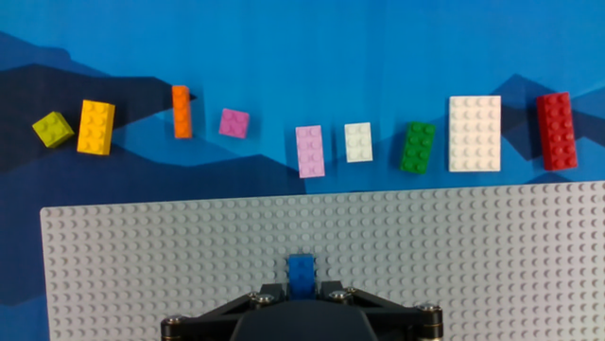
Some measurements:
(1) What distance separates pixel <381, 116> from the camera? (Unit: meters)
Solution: 0.281 m.
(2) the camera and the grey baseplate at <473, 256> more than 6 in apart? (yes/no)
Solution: yes
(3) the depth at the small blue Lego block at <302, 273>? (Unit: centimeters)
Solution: Roughly 27.1 cm from the viewpoint.
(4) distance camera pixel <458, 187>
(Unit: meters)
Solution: Estimated at 0.284 m.
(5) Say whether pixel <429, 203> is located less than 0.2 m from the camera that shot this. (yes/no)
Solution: no
